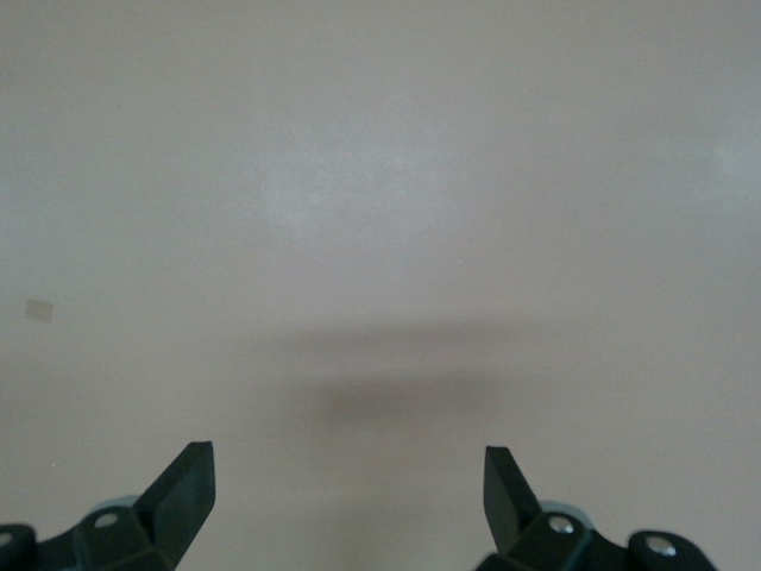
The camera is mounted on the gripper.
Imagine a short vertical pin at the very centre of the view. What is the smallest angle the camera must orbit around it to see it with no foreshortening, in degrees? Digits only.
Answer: 85
